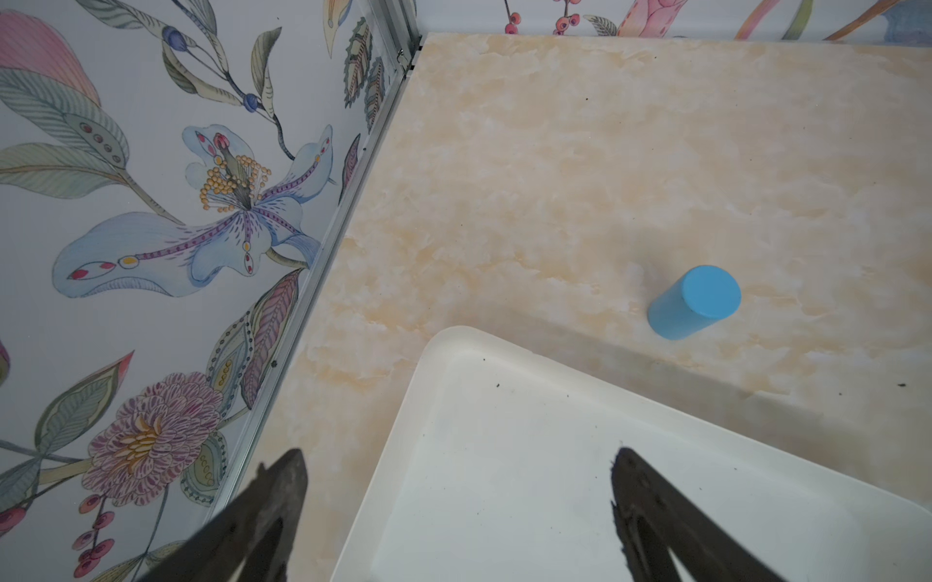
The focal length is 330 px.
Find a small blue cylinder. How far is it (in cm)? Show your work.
Location: (700, 299)
Opposite edges: (680, 278), (705, 327)
Apparent size = sqrt((705 - 680)^2 + (327 - 278)^2) = 55 px
Physical size ≈ 3.0 cm
Depth = focal length * physical size / apparent size = 330 * 3.0 / 55 = 18.0 cm
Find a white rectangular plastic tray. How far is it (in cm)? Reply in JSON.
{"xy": [487, 502], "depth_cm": 21.4}
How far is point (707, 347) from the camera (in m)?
0.222
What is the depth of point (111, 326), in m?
0.208
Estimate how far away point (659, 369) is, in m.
0.223
